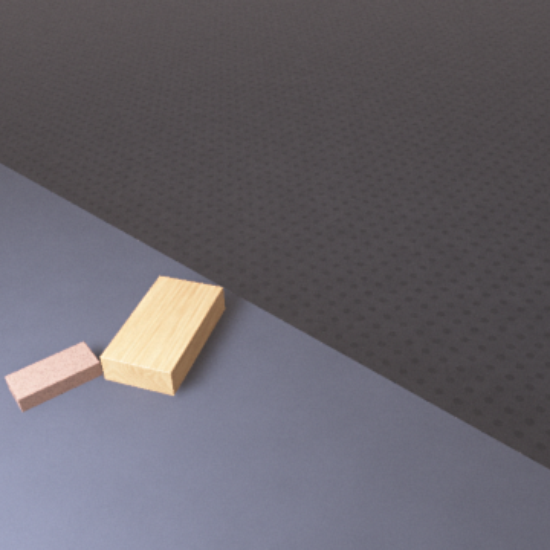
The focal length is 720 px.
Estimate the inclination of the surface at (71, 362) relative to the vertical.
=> 90 deg
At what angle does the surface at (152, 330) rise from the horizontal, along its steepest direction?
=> 0 deg
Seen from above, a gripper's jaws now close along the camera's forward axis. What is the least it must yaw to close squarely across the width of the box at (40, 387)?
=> 36 deg
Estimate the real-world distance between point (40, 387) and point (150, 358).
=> 12.6 cm
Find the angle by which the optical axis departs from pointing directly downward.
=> 53 deg
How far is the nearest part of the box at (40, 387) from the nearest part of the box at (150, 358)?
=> 0.6 cm
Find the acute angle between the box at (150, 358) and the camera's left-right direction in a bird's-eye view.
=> 72 deg
